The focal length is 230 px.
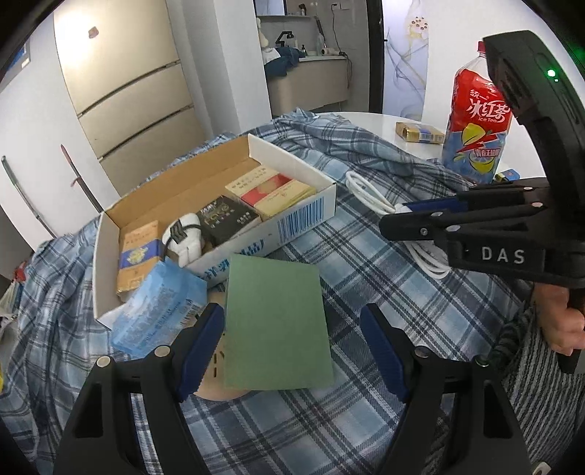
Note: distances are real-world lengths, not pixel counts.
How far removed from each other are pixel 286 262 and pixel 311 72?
1553 millimetres

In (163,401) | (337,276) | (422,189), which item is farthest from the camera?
(422,189)

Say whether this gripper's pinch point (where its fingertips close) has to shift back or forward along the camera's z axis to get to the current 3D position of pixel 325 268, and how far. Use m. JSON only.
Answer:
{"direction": "forward", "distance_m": 0.054}

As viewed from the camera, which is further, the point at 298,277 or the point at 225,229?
the point at 225,229

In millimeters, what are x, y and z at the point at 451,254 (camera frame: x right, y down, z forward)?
(69, 3, 80)

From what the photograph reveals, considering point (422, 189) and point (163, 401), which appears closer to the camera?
point (163, 401)

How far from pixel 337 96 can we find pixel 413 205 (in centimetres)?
178.4

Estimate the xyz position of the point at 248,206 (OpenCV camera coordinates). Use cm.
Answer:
(-4.3, -3.9, 21.6)

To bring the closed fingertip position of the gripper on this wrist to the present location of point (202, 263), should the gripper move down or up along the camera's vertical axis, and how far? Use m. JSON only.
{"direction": "up", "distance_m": 0.022}

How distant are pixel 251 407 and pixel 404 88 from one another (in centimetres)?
205.2

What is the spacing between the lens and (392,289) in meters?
0.164

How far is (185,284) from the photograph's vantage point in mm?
133

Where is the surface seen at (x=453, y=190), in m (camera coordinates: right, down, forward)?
(0.173, -0.060, 0.191)

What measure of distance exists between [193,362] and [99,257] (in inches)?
7.69

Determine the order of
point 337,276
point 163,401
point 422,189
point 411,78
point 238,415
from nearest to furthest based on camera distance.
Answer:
point 163,401 → point 238,415 → point 337,276 → point 422,189 → point 411,78

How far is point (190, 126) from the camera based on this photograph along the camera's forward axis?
2.940 feet

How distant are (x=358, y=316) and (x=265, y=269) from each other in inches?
3.01

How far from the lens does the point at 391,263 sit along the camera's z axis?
18.0cm

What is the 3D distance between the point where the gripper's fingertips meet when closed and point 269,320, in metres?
0.019

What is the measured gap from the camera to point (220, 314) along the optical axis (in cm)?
10.6

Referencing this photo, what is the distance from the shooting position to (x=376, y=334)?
0.280 ft

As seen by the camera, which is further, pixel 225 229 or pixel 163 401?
pixel 225 229

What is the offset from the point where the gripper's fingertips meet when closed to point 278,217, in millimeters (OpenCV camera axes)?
(-11, -57, 44)

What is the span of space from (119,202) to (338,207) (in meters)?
0.283

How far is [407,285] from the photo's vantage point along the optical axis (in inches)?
6.45

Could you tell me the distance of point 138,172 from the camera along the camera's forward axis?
83.6 cm

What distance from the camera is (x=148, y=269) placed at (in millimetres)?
177
